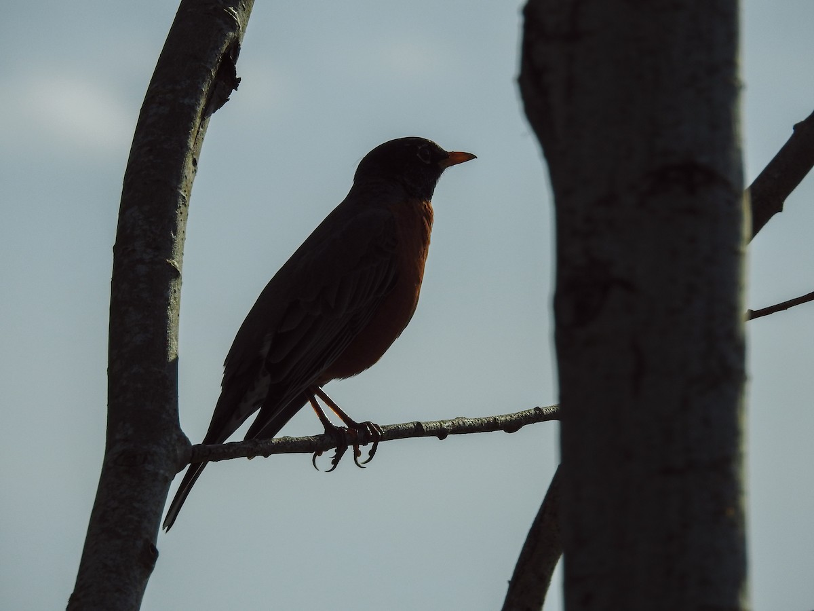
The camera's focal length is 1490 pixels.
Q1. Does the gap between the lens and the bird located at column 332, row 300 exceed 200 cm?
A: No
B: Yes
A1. A

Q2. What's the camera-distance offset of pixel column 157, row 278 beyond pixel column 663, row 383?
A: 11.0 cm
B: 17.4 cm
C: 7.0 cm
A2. B

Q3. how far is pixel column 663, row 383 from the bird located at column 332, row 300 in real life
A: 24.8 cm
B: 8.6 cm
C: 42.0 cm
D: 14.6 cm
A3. C

